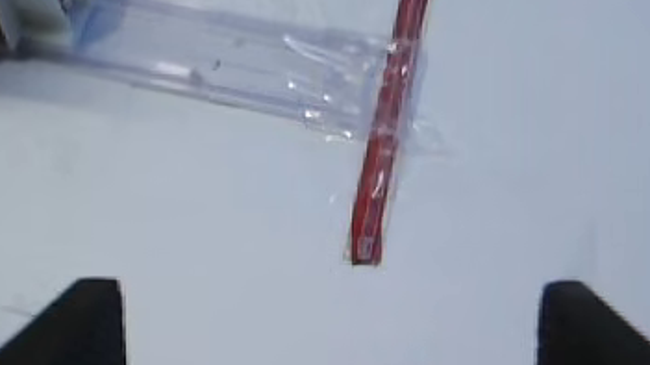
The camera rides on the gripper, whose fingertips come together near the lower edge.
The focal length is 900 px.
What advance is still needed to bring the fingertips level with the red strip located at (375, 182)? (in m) 0.178
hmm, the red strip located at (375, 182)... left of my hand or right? right
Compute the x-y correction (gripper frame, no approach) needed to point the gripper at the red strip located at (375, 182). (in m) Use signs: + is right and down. [0.016, 0.066]
